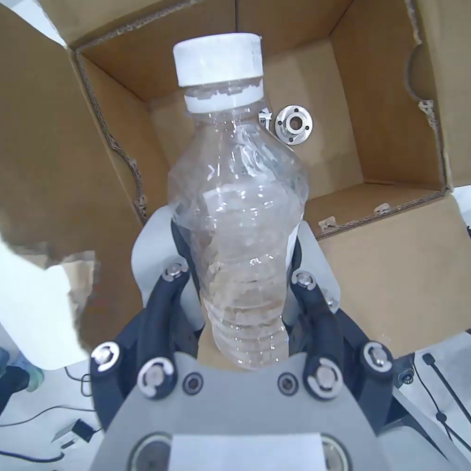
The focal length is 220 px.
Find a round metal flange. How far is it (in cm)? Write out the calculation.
Location: (296, 125)
Edge pixels: (279, 111), (307, 138)
Span in the image = √((307 - 279)² + (138 - 111)²) = 39 px
True span ≈ 5.8 cm
Distance = focal length · true span / span in the image = 220 · 5.8 / 39 = 32.7 cm
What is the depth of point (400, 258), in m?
0.22
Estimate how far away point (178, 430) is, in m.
0.05
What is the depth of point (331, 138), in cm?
34.8
